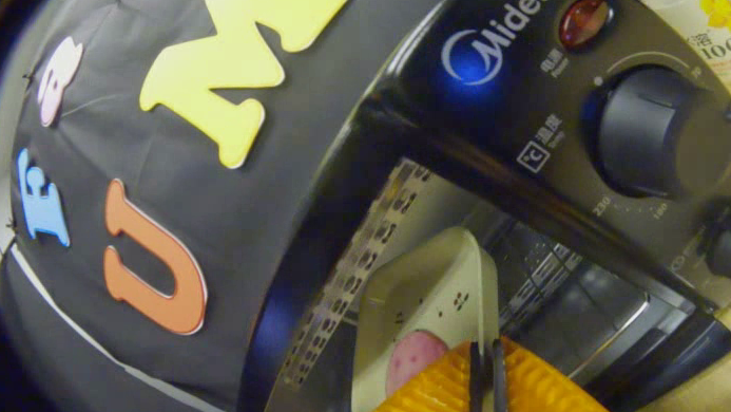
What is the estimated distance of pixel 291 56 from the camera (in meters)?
0.458

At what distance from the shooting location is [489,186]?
2.95 inches

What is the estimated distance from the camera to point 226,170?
0.527 meters

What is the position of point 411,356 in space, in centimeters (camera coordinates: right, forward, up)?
(2.1, 18.0, -9.8)

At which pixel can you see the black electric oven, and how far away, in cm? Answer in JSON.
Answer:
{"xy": [541, 141], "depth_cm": 6.5}

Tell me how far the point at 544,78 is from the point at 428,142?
0.030 m

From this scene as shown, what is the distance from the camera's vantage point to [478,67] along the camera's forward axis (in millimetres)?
61

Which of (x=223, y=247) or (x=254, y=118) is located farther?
(x=223, y=247)

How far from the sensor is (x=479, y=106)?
0.064 meters

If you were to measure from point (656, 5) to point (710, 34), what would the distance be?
1.66 inches

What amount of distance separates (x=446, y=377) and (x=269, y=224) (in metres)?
0.481

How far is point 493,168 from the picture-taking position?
7.0 centimetres

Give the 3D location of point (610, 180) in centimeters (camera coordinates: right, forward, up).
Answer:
(5.8, 6.7, 0.8)

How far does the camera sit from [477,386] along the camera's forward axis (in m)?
0.096

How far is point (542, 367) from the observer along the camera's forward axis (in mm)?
98

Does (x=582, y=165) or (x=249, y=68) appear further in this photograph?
(x=249, y=68)

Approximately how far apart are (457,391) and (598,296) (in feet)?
0.385

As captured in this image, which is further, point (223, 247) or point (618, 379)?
point (223, 247)
